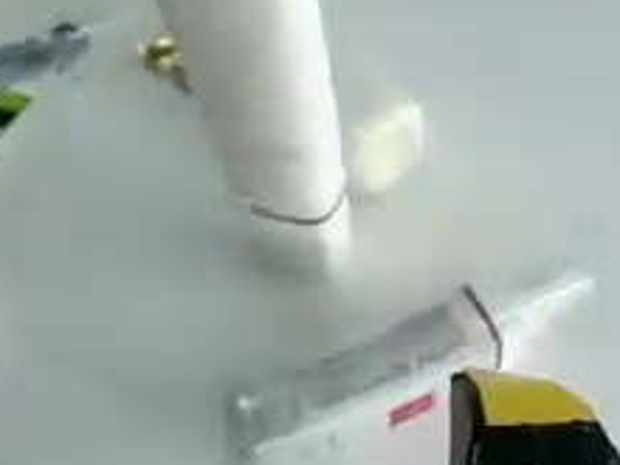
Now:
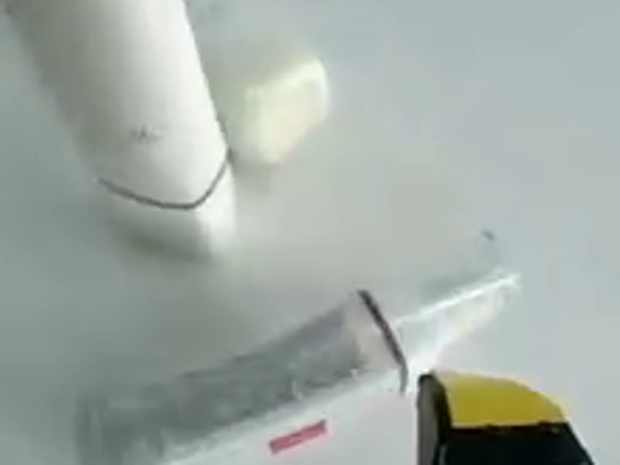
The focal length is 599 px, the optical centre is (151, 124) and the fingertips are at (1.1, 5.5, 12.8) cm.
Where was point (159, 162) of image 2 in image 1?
[296, 183]
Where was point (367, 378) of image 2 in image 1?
[475, 354]
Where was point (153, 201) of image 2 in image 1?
[286, 218]
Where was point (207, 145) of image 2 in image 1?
[333, 169]
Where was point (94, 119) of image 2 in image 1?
[250, 141]
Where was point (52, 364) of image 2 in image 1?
[180, 362]
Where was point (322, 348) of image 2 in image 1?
[432, 337]
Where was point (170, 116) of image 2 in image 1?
[311, 145]
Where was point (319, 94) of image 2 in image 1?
[415, 135]
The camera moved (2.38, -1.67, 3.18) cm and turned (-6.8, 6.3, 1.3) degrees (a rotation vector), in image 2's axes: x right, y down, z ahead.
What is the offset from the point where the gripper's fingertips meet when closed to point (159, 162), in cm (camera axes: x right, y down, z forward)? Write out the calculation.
Match in image 1: (296, 183)
Lens distortion: small
Without the rotation = (296, 183) rotated by (6.8, -6.3, -1.3) degrees = (228, 109)
Parallax in x = 228 - 159 = 69 px
Pixels from centre = 228 - 151 = 77 px
Depth = (focal length * move right - pixels from centre * move ahead) / parallax = (599 * 2.38 - 77 * 3.18) / 69 = (1425.62 - 244.86) / 69 = 1180.76 / 69 = 17.1 cm
Right of the camera = (x - centre x) * depth / focal length = (159 - 151) * 17.1 / 599 = 0.2 cm
Down from the camera = (y - centre y) * depth / focal length = (162 - 124) * 17.1 / 599 = 1.1 cm
Offset = (right, down, depth) - fingertips = (0.2, 1.1, 17.1) - (1.1, 5.5, 12.8) = (-0.9, -4.4, 4.3) cm
Between the fingers? no
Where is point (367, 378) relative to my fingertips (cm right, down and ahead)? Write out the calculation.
Match in image 1: (475, 354)
Lens distortion: too large to triangulate
Depth: about 12.8 cm
Right of the camera: about 5.2 cm
Down from the camera: about 6.1 cm
Offset = (right, down, depth) - fingertips = (5.2, 6.1, 12.8) - (1.1, 5.5, 12.8) = (4.1, 0.6, 0.0) cm
Between the fingers? maybe
